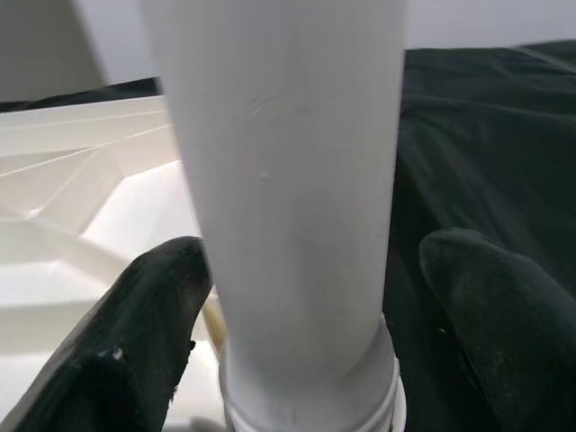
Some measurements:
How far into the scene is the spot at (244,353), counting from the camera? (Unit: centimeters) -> 7.6 centimeters
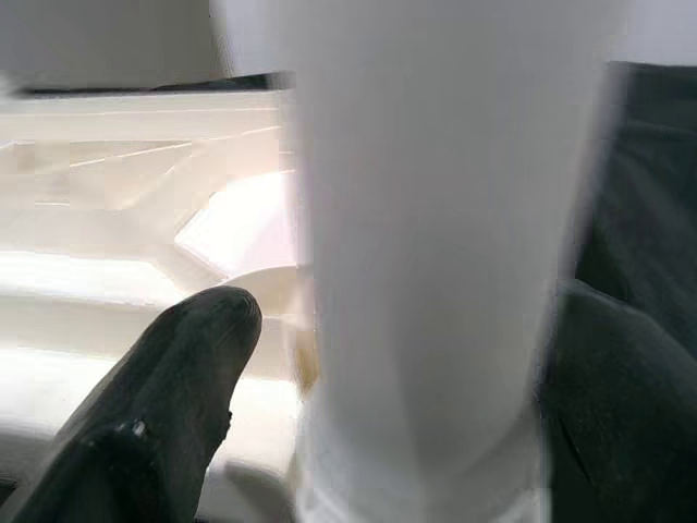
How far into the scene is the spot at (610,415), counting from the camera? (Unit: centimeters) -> 6.6 centimeters
